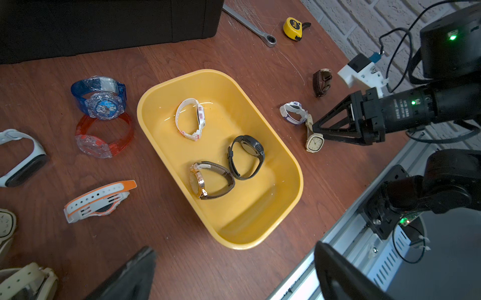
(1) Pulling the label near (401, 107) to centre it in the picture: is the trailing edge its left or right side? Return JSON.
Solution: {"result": "right"}
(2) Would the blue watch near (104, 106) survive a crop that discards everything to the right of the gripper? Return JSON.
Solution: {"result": "yes"}
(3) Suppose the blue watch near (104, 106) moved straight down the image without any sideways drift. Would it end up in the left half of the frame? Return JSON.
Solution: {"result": "yes"}
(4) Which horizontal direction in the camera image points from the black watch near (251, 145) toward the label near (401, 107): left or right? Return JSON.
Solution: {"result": "right"}
